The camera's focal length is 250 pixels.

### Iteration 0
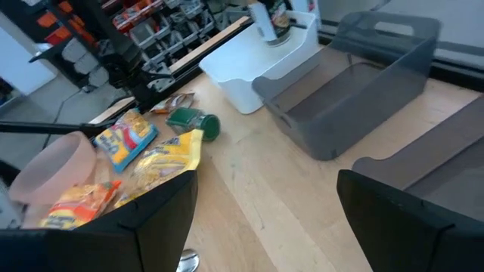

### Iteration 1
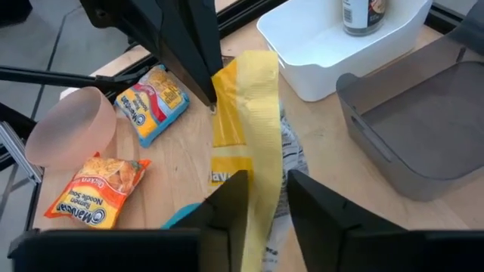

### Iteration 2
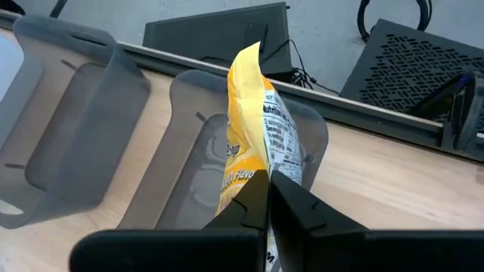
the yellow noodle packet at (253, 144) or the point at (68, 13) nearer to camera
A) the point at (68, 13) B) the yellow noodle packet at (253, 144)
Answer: B
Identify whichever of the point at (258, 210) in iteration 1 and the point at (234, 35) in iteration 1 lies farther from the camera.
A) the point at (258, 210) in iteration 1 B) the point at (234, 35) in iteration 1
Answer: B
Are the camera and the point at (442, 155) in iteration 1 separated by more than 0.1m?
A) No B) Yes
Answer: B
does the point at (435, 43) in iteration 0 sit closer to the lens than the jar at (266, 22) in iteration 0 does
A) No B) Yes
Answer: B
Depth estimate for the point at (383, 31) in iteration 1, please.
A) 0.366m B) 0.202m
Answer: A
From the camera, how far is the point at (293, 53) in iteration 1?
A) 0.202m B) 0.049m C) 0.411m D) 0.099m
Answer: C
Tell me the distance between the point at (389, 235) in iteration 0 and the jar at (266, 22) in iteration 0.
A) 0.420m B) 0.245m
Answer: A
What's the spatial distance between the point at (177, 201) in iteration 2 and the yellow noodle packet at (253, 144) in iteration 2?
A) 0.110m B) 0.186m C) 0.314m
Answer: B
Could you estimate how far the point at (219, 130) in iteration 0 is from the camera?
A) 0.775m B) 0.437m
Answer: B
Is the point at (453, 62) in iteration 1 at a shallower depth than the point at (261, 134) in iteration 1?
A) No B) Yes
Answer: A
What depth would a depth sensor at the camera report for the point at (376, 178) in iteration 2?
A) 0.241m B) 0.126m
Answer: A
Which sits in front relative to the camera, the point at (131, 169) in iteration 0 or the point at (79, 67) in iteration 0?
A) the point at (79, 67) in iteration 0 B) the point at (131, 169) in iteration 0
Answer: B
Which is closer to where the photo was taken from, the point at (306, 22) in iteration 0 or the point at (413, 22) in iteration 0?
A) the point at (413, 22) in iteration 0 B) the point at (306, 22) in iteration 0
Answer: A
